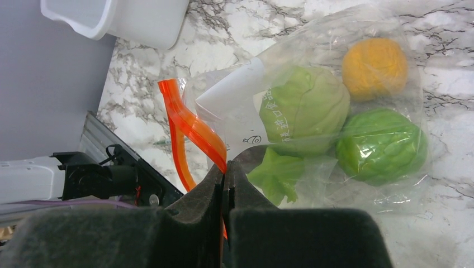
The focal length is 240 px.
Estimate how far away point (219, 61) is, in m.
0.399
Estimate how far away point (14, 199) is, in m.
0.345
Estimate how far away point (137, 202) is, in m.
0.503
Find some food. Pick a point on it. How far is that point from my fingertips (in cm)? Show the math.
Where the fingertips would meet: at (227, 165), depth ≈ 14.9 cm
Food: at (374, 62), depth ≈ 21.9 cm
Ahead = object depth − fingertip depth = 21.9 − 14.9 = 7.0 cm
Right of the fingertips ≈ 13.0 cm
Down from the fingertips ≈ -8.5 cm
Total distance = √(ahead² + right² + down²) = √(7.0² + 13.0² + (-8.5)²) = 17.0 cm
